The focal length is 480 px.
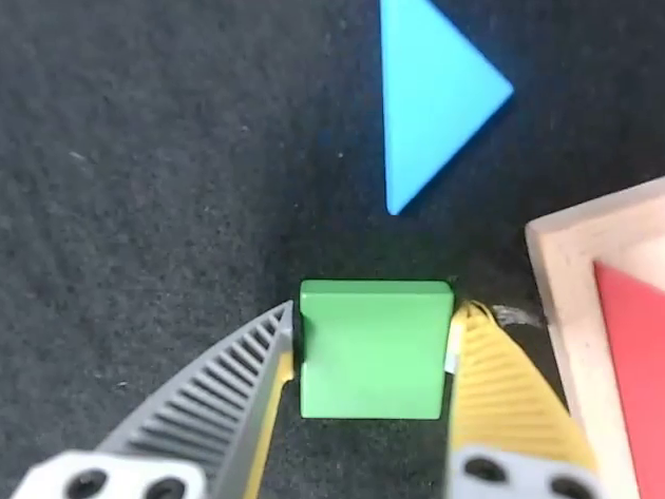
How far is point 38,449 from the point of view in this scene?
0.453 ft

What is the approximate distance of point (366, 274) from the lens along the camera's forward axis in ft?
0.384

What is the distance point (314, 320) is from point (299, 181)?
0.105ft

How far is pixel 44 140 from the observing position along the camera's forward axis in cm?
10.8

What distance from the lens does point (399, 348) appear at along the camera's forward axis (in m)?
0.115

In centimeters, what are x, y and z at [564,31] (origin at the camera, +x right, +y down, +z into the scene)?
(4.5, -4.2, 9.4)

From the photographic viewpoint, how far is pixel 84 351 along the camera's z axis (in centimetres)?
12.6

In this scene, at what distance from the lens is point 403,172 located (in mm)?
104

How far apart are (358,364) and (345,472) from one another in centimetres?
4.0

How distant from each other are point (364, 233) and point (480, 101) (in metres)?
0.038

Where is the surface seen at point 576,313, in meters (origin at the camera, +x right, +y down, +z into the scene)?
(0.056, 0.015, 0.113)

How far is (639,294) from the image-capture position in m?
0.109

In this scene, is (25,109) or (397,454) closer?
(25,109)

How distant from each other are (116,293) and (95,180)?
0.029 meters

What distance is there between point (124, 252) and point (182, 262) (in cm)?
1.4

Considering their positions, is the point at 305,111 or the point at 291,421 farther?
the point at 291,421

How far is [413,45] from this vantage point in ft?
0.310

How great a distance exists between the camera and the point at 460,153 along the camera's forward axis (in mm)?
106

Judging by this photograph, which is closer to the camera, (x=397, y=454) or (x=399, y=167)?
(x=399, y=167)

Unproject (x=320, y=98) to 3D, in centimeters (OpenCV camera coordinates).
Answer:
(-0.3, -3.3, 10.4)

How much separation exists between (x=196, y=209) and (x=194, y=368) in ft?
0.123
